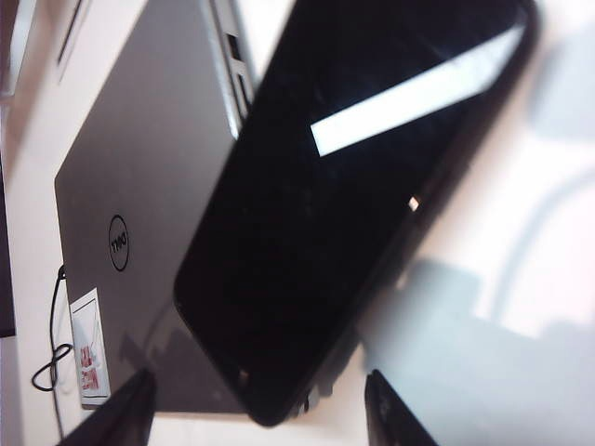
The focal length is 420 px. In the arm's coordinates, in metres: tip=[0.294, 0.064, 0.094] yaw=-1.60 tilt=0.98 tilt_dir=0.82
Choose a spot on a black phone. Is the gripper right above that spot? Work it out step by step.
Black phone: pixel (381, 93)
Going straight down, the gripper lands at: (425, 341)
Error right in the picture ≈ 0.000 m
Error up in the picture ≈ 0.076 m
Picture right, in the arm's axes = (cos(yaw), sin(yaw)) = (cos(-1.60), sin(-1.60)) = (-0.029, -1.000)
Picture up, in the arm's axes = (-sin(yaw), cos(yaw)) = (1.000, -0.029)
Move = error right × picture right + error up × picture up = 0.000 × (-0.029, -1.000) + 0.076 × (1.000, -0.029) = (0.076, -0.002) m
Goal = tip + move = (0.294, 0.064) + (0.076, -0.002) = (0.370, 0.062) m
Length of the move = √(0.076² + (-0.002)²) = 0.076 m
Lined up (within 0.02 m)? 0.076 ≥ 0.02, so no
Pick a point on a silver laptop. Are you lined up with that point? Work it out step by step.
Silver laptop: pixel (143, 164)
Going straight down, the gripper lands at: (425, 341)
Error right in the picture ≈ -0.181 m
Error up in the picture ≈ 0.074 m
Picture right, in the arm's axes = (cos(yaw), sin(yaw)) = (cos(-1.60), sin(-1.60)) = (-0.029, -1.000)
Picture up, in the arm's axes = (-sin(yaw), cos(yaw)) = (1.000, -0.029)
Move = error right × picture right + error up × picture up = -0.181 × (-0.029, -1.000) + 0.074 × (1.000, -0.029) = (0.079, 0.179) m
Goal = tip + move = (0.294, 0.064) + (0.079, 0.179) = (0.373, 0.243) m
Length of the move = √(0.079² + 0.179²) = 0.196 m
Lined up (within 0.02 m)? 0.196 ≥ 0.02, so no
